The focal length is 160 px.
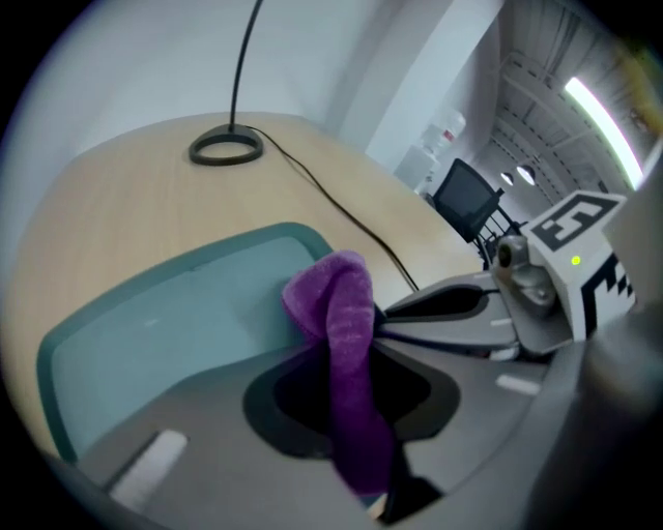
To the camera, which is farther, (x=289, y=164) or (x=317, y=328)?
(x=289, y=164)

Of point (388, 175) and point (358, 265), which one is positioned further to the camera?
point (388, 175)

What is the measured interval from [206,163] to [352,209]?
0.247 metres

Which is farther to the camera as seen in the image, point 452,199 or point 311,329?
point 452,199

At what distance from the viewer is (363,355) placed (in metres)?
0.091

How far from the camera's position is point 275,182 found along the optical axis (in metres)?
0.210

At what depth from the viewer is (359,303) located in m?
0.103

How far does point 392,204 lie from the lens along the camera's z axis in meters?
0.304

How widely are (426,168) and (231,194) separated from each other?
1.392m

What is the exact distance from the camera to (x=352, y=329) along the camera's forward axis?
9.7 centimetres

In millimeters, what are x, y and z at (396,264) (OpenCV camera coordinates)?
(84, 2, 205)

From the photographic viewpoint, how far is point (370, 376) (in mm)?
89

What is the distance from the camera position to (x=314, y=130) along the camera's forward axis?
0.438 meters

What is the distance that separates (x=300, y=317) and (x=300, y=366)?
48 mm

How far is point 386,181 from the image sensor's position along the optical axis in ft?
1.228

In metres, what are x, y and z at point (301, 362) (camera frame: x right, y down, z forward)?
(-0.016, 0.049, 0.067)

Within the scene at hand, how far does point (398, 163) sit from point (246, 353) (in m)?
1.376

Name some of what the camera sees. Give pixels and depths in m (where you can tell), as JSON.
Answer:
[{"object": "purple cloth", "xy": [334, 301], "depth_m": 0.107}, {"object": "teal tray", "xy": [156, 332]}]
